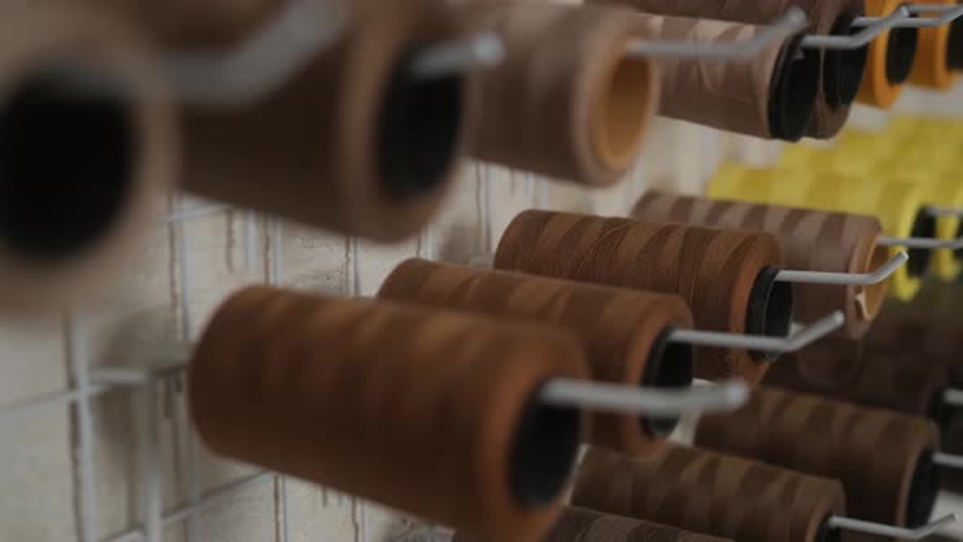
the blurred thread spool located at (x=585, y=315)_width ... 34 mm
